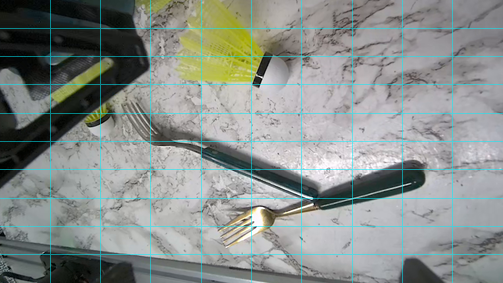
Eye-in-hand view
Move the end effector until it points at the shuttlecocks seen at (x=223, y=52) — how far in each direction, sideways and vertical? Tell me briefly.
3.2 cm left and 4.4 cm up, then it's aligned.
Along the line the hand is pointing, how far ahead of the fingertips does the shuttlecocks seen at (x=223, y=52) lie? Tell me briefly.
Approximately 13.3 cm.
